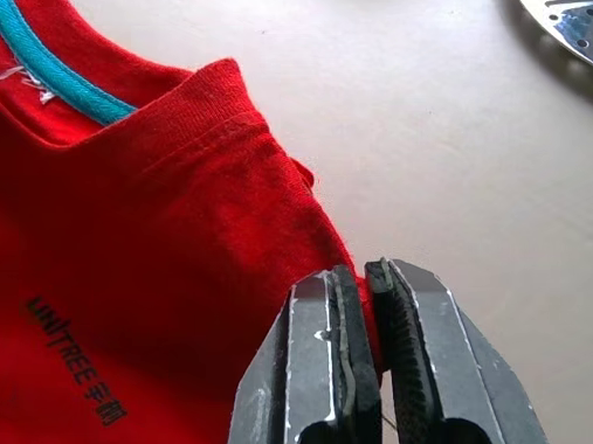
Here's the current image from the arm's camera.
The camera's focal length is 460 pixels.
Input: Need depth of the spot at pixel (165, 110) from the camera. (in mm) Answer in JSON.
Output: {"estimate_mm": 119}
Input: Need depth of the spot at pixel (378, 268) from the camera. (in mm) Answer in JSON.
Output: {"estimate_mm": 94}
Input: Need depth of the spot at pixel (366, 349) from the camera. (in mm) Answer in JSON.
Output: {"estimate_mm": 71}
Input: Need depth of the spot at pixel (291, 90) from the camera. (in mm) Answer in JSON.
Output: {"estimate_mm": 239}
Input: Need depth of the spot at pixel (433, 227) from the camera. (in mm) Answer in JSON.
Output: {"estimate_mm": 194}
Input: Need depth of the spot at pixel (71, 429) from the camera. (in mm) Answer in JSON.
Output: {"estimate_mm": 134}
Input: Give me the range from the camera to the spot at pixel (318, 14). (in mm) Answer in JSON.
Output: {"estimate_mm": 268}
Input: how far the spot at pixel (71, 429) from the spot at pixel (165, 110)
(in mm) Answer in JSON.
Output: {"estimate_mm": 96}
